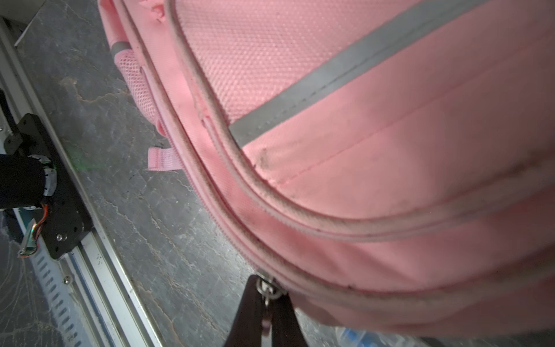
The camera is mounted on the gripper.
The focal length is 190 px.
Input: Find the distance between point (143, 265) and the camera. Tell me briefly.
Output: Estimated at 0.236 m.
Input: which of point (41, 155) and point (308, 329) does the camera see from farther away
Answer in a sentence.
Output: Point (41, 155), it's more distant.
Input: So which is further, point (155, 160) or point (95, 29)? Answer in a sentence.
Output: Point (95, 29), it's more distant.
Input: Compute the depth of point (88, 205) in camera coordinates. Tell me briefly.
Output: 0.263 m or so.
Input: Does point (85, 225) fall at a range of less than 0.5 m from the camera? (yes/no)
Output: Yes.
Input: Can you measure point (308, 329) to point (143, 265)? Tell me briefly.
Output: Looks like 0.199 m.
